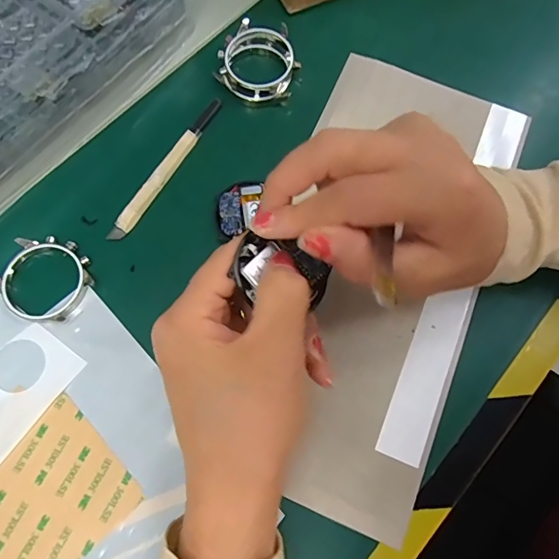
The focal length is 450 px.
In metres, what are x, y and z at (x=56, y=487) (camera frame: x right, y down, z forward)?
(-0.114, 0.106, 0.229)

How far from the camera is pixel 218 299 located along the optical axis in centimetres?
17.9

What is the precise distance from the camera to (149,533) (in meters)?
0.224

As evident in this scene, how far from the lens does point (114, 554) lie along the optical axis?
0.727 ft

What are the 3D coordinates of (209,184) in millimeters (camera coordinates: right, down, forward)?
(-44, -59, 281)

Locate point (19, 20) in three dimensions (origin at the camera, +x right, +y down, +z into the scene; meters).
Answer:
(-0.157, -0.157, 0.273)

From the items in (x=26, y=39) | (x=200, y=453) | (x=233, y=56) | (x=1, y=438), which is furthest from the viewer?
(x=233, y=56)

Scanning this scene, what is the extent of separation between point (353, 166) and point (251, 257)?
5.5 cm

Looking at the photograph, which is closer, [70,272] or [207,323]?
[207,323]

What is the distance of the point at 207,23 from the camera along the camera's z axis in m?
0.330

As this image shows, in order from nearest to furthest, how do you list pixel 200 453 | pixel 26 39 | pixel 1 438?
pixel 200 453 < pixel 1 438 < pixel 26 39

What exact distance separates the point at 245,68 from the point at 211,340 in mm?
219

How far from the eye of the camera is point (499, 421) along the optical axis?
0.245 m

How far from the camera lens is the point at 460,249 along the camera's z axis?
0.580 ft

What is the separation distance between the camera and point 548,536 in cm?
26.6

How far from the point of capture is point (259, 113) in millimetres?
299

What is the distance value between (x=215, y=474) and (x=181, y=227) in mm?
155

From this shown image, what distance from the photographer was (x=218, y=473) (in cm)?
16.5

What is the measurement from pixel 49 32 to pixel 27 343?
184mm

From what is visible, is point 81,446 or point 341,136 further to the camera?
point 81,446

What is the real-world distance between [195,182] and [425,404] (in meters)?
0.187

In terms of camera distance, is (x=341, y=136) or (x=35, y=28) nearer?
(x=341, y=136)

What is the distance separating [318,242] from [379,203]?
0.027 m
